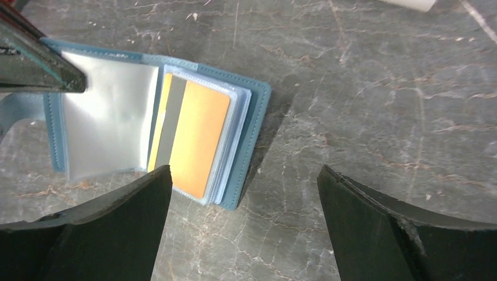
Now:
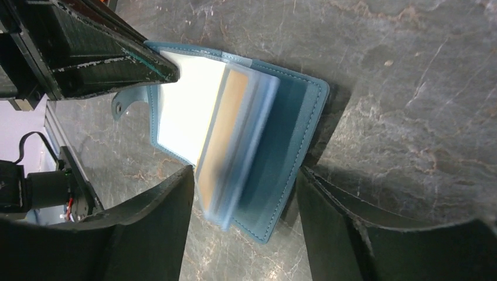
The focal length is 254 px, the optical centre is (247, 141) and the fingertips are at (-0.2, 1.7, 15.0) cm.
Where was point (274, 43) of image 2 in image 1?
[218, 66]
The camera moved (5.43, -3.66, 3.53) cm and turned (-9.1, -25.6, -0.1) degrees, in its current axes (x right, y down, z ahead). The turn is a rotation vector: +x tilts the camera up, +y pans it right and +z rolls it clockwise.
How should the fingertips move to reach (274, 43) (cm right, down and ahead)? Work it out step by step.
Same point in image 1: (218, 66)
Lens distortion: small
Without the rotation = (218, 66) rotated by (9.1, 25.6, 0.1) degrees = (337, 14)
Parallax in x = 337 − 274 = 63 px
Pixels from centre = 337 − 247 = 90 px
Depth = (focal length × move right − pixels from centre × move ahead) / parallax = (254 × 5.43 − 90 × 3.53) / 63 = (1379.22 − 317.7) / 63 = 1061.52 / 63 = 16.8 cm
Right of the camera = (x − centre x) × depth / focal length = (274 − 247) × 16.8 / 254 = 1.8 cm
Down from the camera = (y − centre y) × depth / focal length = (43 − 141) × 16.8 / 254 = -6.5 cm
From the fingertips = (right, down, depth) − fingertips = (1.8, -6.5, 16.8) − (-0.2, 1.7, 15.0) = (2.0, -8.2, 1.8) cm
Between the fingers? no
